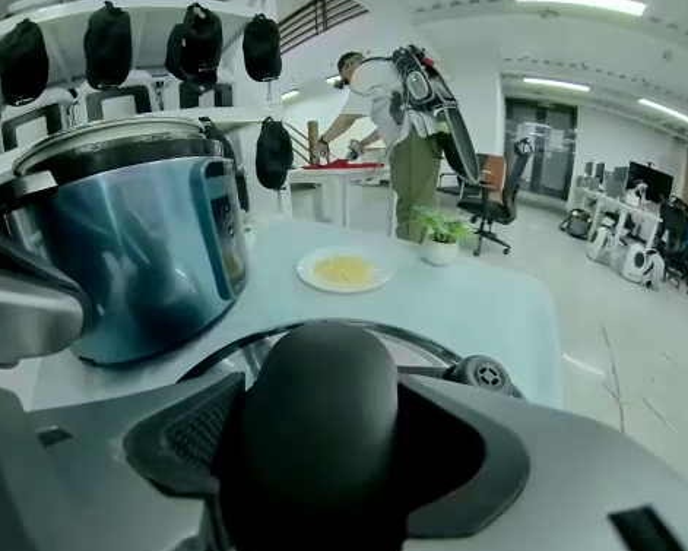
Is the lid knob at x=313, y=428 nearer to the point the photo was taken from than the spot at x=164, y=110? yes
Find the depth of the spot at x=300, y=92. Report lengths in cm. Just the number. 399.1
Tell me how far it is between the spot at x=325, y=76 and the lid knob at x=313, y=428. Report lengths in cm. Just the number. 549.7
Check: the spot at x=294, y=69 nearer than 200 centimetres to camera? no
